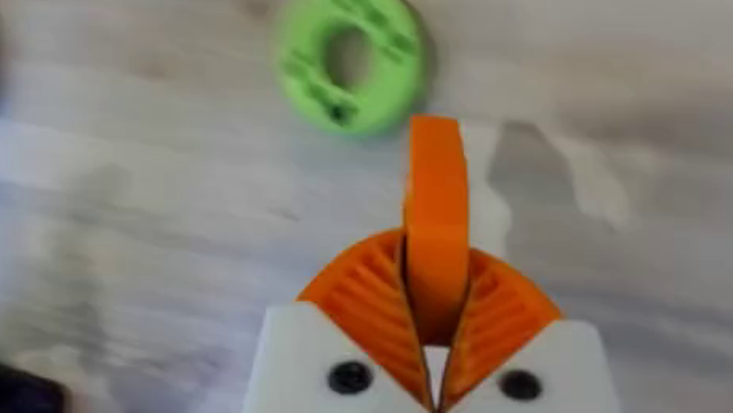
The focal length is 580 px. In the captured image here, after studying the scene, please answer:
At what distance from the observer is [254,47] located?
1.289 ft

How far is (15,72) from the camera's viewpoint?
1.508 ft

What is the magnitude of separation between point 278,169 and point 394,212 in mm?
85

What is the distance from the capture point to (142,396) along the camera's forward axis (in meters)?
0.45

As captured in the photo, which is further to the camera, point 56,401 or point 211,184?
point 56,401

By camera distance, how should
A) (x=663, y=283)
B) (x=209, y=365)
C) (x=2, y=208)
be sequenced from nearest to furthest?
(x=663, y=283), (x=209, y=365), (x=2, y=208)

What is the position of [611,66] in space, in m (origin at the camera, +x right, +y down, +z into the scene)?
(0.138, -0.080, 0.320)

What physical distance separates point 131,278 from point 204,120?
5.16 inches

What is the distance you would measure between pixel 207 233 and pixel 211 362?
0.09 metres

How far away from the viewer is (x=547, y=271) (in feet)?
1.12

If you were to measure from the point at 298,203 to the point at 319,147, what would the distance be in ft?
0.13

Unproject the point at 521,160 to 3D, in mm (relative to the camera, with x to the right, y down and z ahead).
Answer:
(93, -28, 341)

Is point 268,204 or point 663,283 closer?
point 663,283

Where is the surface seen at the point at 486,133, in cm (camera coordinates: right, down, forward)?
(7.2, -4.4, 34.6)

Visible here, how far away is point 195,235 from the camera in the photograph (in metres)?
0.42

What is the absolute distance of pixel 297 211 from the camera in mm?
394

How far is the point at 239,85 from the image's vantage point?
39.9cm

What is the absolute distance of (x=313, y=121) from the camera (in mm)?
362

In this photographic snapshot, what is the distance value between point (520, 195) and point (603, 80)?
8.0cm

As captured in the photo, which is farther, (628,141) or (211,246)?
(211,246)

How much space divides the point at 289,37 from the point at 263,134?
0.07 m

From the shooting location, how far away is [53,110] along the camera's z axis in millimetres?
452

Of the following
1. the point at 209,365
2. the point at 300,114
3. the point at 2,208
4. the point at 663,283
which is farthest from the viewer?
the point at 2,208
